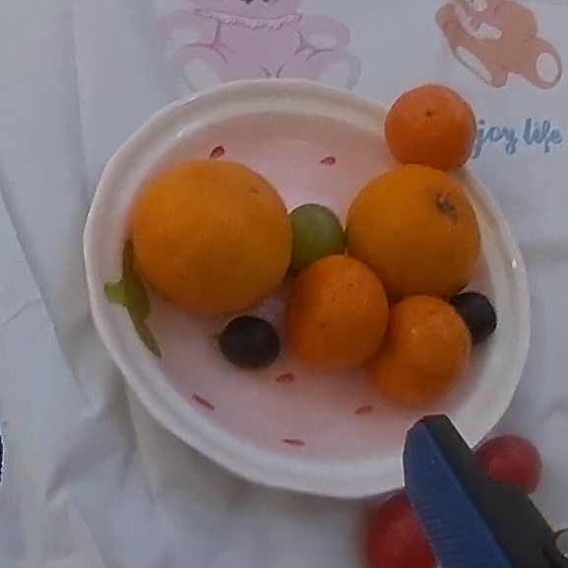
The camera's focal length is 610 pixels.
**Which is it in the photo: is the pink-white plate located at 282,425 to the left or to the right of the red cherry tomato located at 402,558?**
Left.

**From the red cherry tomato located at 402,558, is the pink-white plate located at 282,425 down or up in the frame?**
Up.

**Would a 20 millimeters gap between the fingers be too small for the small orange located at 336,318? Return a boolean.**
True

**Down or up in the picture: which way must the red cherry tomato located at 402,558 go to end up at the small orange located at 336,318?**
Up.

